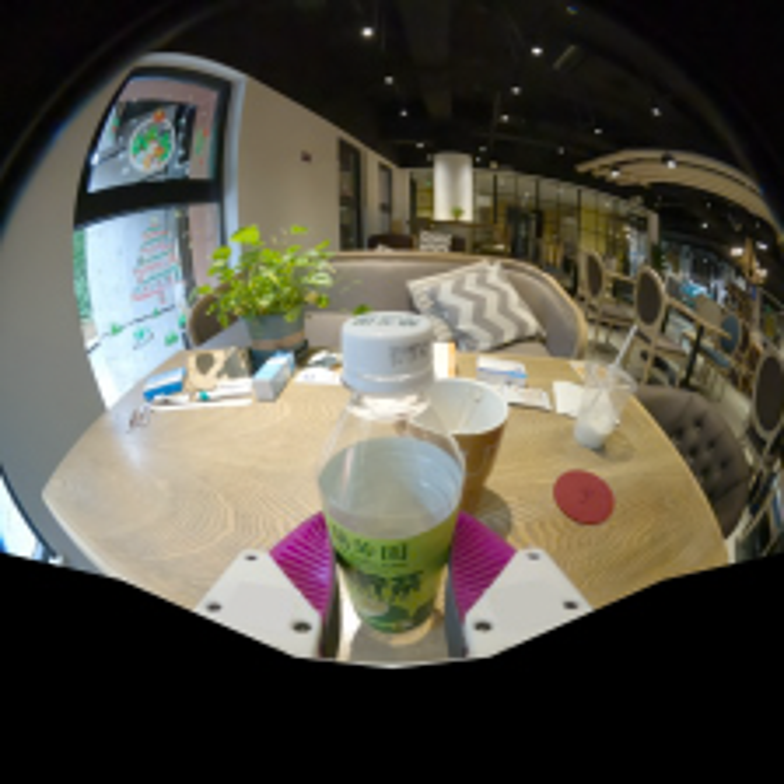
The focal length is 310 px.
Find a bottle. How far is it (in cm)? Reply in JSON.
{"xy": [390, 474], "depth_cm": 9.0}
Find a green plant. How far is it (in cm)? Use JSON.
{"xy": [264, 278], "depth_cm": 50.8}
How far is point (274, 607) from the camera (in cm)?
6.6
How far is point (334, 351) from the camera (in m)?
0.671
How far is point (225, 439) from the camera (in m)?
0.404
